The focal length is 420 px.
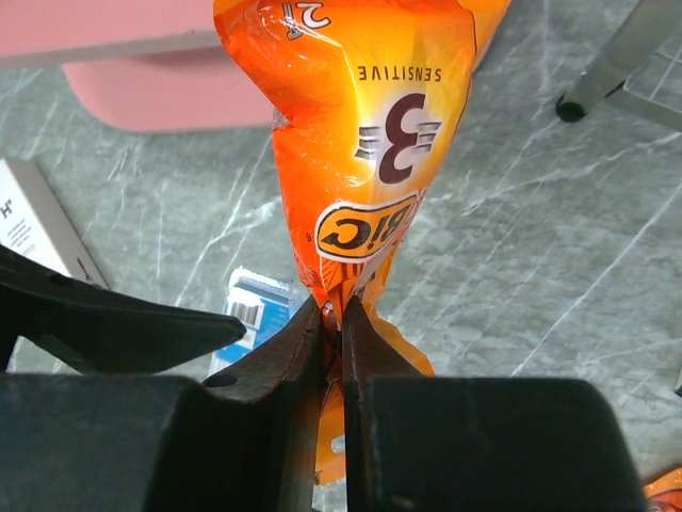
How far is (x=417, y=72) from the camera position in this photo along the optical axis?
0.100 m

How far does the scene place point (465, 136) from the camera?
0.338m

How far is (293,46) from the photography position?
0.098 metres

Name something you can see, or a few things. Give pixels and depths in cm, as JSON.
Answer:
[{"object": "orange packet", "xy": [374, 160], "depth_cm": 10.4}]

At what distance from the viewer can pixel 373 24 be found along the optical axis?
95 millimetres

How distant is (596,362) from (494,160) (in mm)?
177

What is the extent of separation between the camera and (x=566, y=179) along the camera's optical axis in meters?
0.321

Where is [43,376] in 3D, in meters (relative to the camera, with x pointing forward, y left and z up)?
(0.034, 0.025, -0.010)

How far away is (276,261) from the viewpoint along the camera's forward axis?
0.386 m

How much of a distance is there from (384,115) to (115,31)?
15.6cm

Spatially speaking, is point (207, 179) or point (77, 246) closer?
point (207, 179)

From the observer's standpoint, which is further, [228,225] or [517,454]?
[228,225]

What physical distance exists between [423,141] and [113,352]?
16.7 cm

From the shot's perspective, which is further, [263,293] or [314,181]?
[263,293]

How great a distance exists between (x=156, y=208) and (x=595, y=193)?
39.2 centimetres

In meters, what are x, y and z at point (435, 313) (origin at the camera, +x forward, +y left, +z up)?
(0.354, -0.073, -0.050)

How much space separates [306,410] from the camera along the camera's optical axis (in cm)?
7.7

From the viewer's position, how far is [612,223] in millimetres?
316
